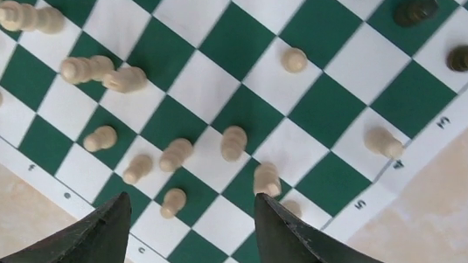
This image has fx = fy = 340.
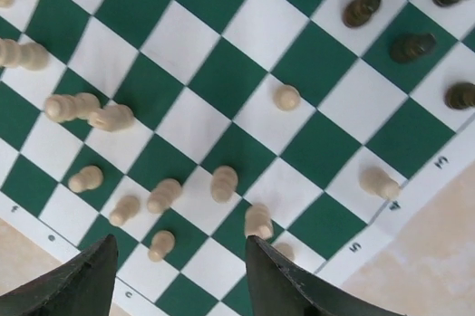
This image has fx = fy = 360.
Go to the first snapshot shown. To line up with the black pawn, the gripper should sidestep right.
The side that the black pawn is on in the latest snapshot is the right.
